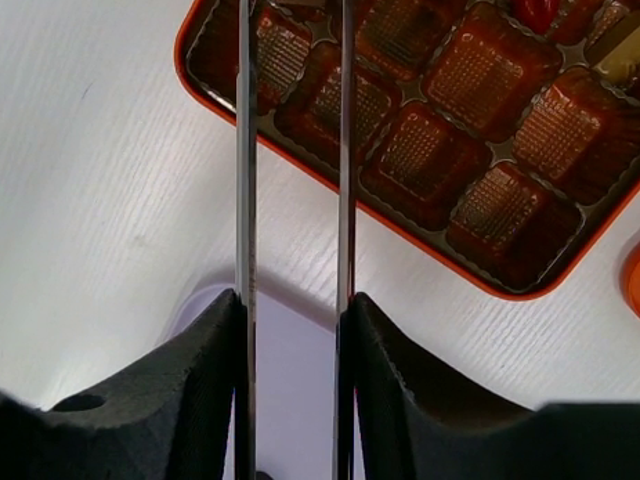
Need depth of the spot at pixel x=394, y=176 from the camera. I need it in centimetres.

26.4 centimetres.

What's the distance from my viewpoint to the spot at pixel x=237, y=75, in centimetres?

23.0 centimetres.

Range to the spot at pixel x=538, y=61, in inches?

9.0 inches.

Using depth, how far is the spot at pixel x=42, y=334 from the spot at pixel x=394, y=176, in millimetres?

232 millimetres.

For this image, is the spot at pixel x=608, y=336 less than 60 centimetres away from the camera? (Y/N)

Y.

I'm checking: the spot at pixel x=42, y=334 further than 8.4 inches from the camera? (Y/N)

Y.

